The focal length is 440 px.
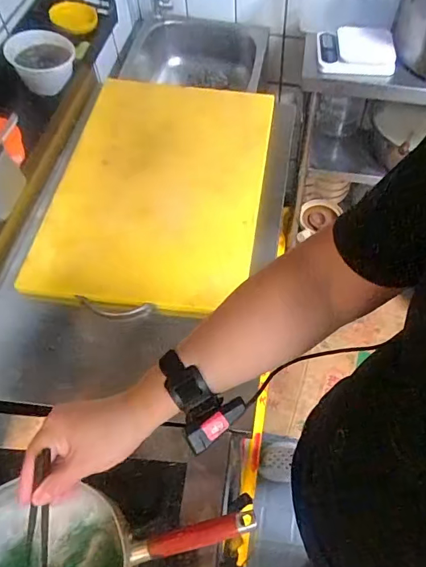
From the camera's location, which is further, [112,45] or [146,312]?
[112,45]

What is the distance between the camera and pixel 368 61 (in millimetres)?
1115

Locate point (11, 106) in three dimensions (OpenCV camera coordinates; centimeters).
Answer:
(-35.2, -30.7, 88.4)

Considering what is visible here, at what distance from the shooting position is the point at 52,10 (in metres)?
0.992

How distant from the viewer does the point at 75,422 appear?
1.383ft

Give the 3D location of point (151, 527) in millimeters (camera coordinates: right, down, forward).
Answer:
(-81, 331, 572)

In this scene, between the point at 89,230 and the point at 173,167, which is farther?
the point at 173,167

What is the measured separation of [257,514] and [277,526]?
66mm

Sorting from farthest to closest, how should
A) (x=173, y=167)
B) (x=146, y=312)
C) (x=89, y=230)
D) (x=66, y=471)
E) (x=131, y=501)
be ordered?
1. (x=173, y=167)
2. (x=89, y=230)
3. (x=146, y=312)
4. (x=131, y=501)
5. (x=66, y=471)

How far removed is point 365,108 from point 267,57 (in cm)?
33.4

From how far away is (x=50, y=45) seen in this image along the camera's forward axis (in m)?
0.901

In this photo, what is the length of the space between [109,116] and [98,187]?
0.556 ft

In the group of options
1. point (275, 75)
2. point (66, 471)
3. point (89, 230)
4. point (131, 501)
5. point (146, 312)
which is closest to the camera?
point (66, 471)

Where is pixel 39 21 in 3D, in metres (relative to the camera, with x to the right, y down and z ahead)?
(-0.334, -0.506, 0.988)

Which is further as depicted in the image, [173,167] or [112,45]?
[112,45]

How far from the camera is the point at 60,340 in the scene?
31.19 inches

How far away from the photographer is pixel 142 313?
2.547 ft

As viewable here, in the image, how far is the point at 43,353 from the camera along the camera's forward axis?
0.785m

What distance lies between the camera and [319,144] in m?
1.476

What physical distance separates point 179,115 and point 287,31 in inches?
22.25

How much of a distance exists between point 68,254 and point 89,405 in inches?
18.19

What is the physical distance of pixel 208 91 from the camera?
1.078m

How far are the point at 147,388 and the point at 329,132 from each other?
4.109ft
